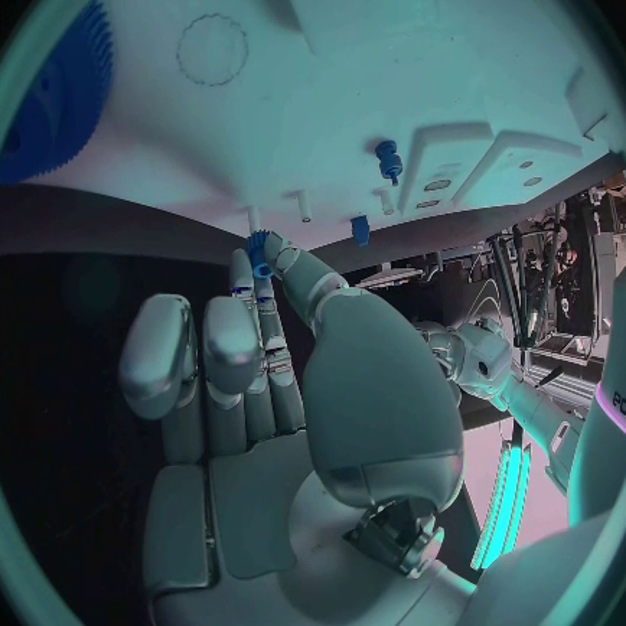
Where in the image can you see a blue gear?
[54, 91]

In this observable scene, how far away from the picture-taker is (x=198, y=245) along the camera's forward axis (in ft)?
0.604

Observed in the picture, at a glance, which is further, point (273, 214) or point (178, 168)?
point (273, 214)

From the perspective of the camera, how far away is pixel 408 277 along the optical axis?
4.636 feet

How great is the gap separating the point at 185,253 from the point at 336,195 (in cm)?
16.8

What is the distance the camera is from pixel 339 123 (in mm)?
79

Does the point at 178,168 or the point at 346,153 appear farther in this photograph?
the point at 346,153

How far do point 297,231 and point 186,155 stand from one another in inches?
5.68

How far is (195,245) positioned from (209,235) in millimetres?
25

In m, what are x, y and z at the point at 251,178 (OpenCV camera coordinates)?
(-0.037, -0.067, 0.105)

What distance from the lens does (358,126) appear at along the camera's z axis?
0.270 feet

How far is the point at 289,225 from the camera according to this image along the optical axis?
18.7 centimetres

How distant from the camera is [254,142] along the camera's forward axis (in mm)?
80

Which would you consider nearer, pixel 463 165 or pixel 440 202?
pixel 463 165

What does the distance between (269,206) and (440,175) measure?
0.137 metres

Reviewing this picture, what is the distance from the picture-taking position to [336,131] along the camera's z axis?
8.5 centimetres

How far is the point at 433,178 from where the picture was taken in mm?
122

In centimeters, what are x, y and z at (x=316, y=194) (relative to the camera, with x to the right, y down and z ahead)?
(0.3, -7.4, 14.2)
